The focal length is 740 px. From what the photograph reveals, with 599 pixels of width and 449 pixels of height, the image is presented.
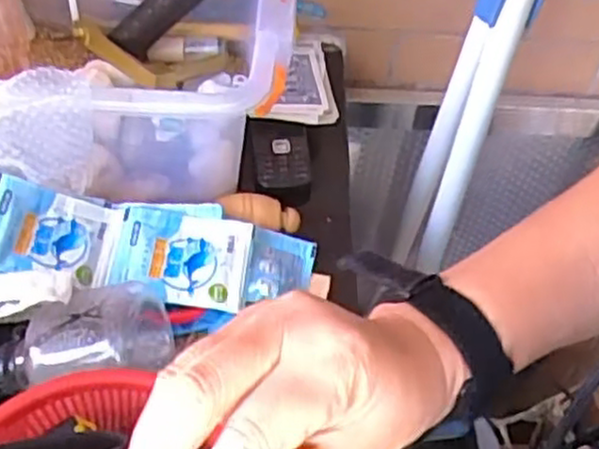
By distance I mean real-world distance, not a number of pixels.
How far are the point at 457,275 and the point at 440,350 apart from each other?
47 millimetres

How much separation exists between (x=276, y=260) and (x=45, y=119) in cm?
17.8

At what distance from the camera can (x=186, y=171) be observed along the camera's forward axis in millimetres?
553

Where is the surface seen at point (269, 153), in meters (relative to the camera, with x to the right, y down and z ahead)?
(-0.023, -0.055, 0.574)

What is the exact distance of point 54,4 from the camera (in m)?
0.63

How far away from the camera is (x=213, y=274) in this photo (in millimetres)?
473

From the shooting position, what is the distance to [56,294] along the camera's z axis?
1.123 feet

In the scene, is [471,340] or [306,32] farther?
[306,32]

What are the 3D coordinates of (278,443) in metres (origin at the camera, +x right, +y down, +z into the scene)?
(-0.007, 0.069, 0.238)

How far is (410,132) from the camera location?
734 millimetres

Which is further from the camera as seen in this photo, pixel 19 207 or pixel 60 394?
pixel 19 207

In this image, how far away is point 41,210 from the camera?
0.48 metres

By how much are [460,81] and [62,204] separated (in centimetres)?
31.1

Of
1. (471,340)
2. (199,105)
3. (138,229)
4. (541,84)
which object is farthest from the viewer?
(541,84)

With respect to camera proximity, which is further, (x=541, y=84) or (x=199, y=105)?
(x=541, y=84)

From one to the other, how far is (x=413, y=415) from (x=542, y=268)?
10.2 centimetres

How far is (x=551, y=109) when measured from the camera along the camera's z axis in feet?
2.35

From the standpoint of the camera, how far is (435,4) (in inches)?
25.80

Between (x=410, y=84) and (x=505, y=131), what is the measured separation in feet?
0.34

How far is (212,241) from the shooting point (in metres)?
0.49

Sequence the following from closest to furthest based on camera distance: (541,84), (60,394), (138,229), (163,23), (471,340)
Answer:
1. (471,340)
2. (60,394)
3. (138,229)
4. (163,23)
5. (541,84)

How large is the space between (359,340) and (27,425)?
22.2 centimetres

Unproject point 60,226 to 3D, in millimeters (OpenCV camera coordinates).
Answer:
(-154, 1, 479)
